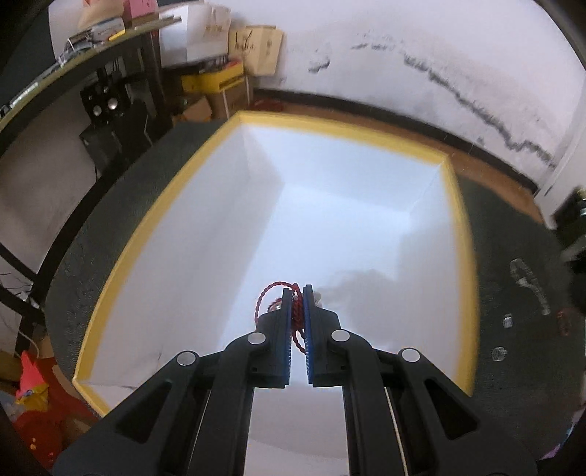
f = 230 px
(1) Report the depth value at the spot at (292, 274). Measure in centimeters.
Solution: 23.5 cm.
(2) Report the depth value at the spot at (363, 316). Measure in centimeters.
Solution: 21.0 cm.
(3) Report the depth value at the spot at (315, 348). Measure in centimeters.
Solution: 7.6 cm.
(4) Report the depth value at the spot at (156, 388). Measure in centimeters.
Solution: 4.8 cm.
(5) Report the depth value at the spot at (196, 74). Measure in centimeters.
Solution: 86.3 cm.
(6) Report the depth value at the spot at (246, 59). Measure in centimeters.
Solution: 105.1 cm.
